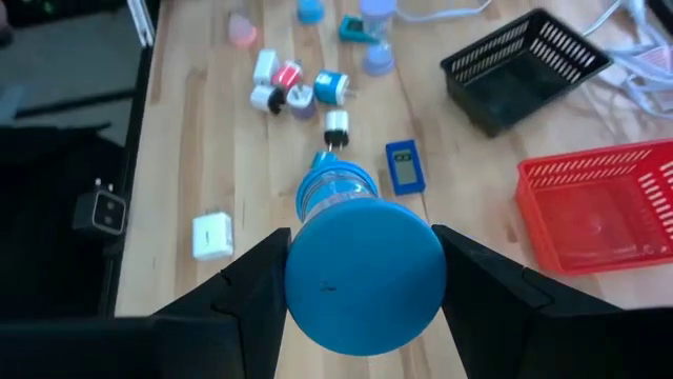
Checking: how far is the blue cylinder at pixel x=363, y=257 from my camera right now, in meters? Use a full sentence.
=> The picture puts the blue cylinder at pixel x=363, y=257 at a depth of 0.088 metres.
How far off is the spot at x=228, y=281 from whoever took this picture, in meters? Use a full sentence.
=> Measured from the camera, the spot at x=228, y=281 is 0.070 metres away.
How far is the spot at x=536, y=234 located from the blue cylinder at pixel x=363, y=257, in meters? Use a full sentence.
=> Measured in 3D, the distance from the spot at x=536, y=234 to the blue cylinder at pixel x=363, y=257 is 0.308 metres.
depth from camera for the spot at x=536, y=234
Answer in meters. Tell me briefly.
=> The depth of the spot at x=536, y=234 is 0.330 metres.
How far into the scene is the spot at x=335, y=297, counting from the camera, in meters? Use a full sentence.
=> The distance from the camera to the spot at x=335, y=297 is 0.090 metres.
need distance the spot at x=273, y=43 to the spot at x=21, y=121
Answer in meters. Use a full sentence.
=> The spot at x=21, y=121 lies at a distance from the spot at x=273, y=43 of about 0.407 metres.
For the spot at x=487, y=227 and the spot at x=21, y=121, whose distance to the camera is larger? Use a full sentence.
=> Between the spot at x=487, y=227 and the spot at x=21, y=121, the more distant from the lens is the spot at x=21, y=121.
